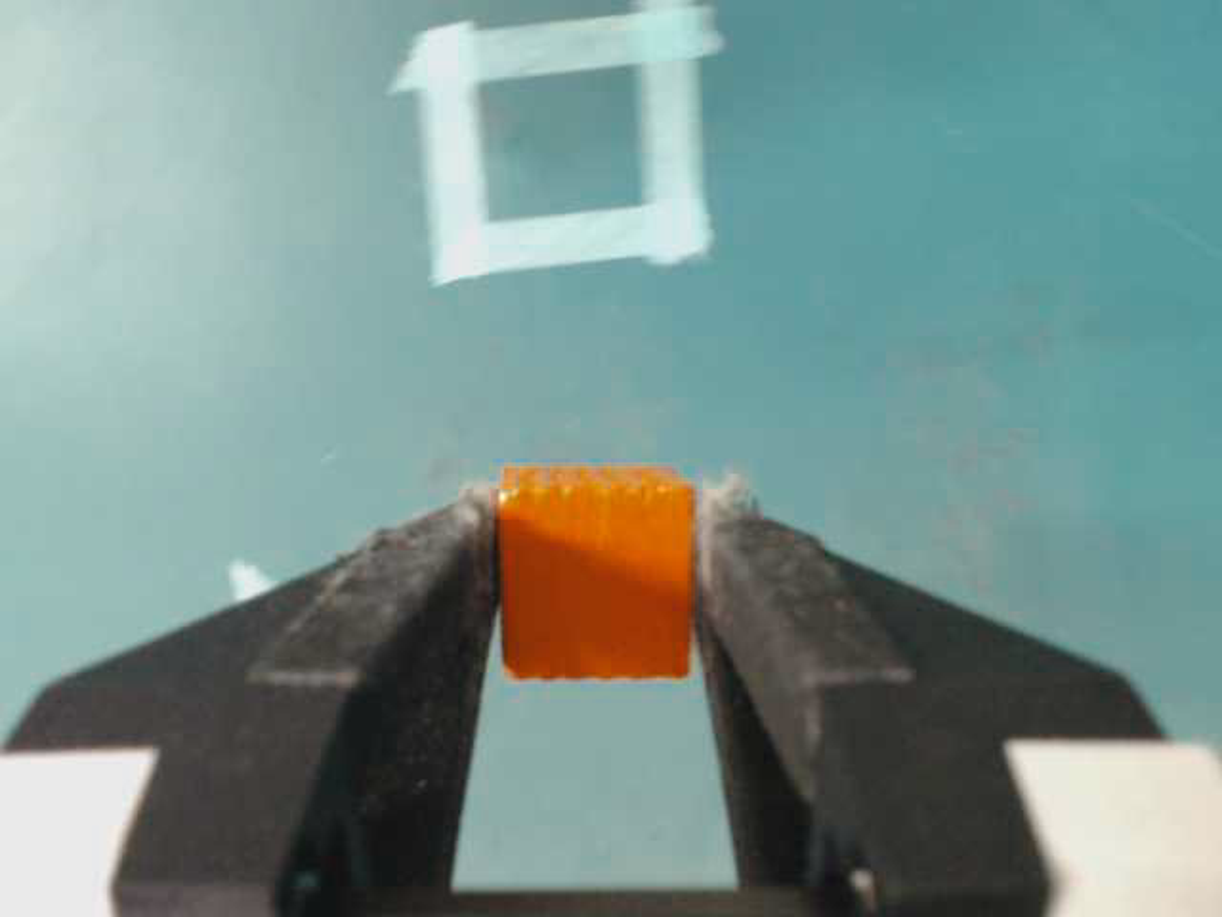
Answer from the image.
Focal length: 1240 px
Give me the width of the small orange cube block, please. Just about 22 mm.
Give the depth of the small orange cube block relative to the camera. It's roughly 140 mm from the lens.
